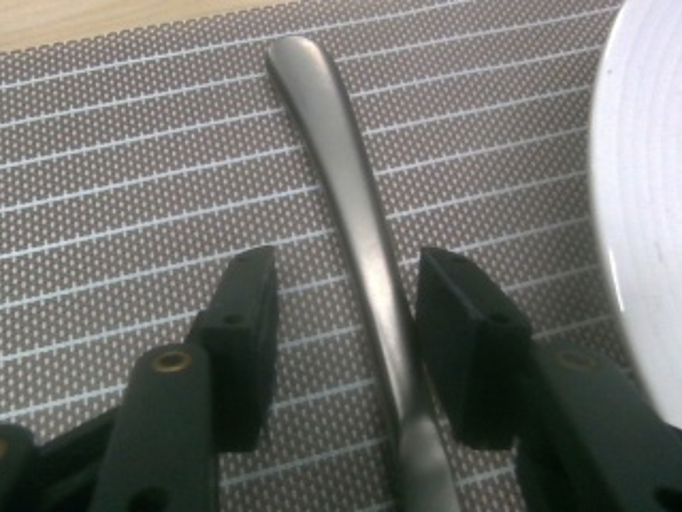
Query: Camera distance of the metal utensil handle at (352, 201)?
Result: about 11.9 centimetres
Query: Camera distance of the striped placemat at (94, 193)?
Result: about 11.5 centimetres
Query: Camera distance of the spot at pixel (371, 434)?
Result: about 10.4 centimetres
